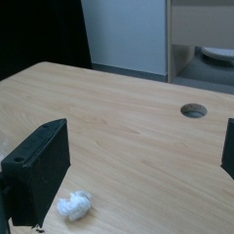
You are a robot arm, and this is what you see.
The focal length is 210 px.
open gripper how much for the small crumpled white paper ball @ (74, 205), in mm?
40 mm
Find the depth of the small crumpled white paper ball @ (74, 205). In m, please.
0.244 m
